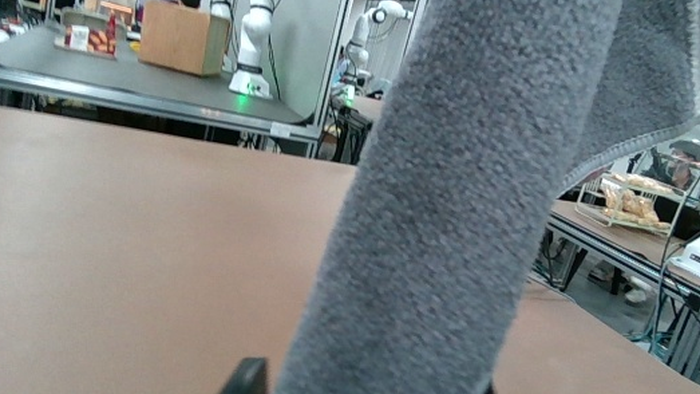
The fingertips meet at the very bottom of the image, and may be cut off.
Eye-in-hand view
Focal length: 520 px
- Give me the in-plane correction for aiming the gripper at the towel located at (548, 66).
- right 0.045 meters and up 0.093 meters
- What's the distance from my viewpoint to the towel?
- roughly 0.120 meters
